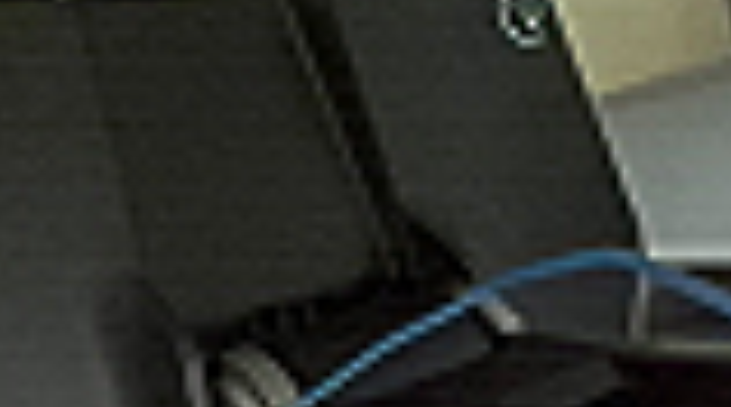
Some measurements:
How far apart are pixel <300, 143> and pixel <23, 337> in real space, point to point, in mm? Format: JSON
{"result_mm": 238}
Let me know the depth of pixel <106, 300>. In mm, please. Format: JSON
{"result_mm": 457}
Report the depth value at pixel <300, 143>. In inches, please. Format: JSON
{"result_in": 23.4}
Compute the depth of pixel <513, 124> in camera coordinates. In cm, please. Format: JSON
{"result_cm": 66.6}
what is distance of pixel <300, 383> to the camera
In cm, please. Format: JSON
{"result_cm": 41.9}
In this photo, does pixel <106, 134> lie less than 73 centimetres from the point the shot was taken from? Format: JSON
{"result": true}
